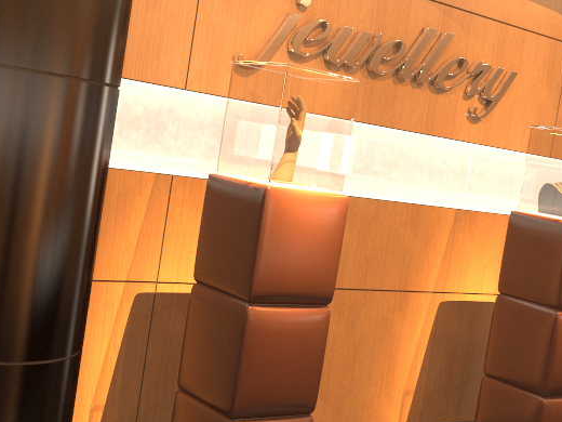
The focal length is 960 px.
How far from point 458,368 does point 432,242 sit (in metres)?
0.88

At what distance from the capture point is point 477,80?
5619 millimetres

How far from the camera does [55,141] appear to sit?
277cm

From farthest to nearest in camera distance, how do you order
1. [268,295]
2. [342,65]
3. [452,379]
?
[452,379] → [342,65] → [268,295]

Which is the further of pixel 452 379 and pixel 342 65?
pixel 452 379

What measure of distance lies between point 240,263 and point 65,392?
1159 millimetres

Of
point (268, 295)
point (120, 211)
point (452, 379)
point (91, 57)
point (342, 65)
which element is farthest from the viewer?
point (452, 379)

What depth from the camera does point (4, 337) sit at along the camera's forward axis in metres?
2.77

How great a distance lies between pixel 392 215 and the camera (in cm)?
543

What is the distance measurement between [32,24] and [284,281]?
5.52 feet

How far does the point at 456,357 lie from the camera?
5936 mm

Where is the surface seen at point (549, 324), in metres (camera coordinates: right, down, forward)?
(1.47, 0.62, 5.21)

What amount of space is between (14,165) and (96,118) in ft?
0.95

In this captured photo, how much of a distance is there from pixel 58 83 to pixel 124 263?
71.0 inches

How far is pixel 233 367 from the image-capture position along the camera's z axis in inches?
156

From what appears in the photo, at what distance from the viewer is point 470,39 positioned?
5.59 metres

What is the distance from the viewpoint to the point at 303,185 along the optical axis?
4.02 meters

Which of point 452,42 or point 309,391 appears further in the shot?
point 452,42

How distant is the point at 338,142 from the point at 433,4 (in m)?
1.66

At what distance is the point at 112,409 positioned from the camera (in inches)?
178

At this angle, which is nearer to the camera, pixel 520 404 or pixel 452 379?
pixel 520 404

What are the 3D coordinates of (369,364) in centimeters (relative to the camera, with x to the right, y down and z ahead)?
(51, 88, 549)

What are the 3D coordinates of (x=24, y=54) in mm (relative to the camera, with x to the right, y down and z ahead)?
(-714, -435, 2697)
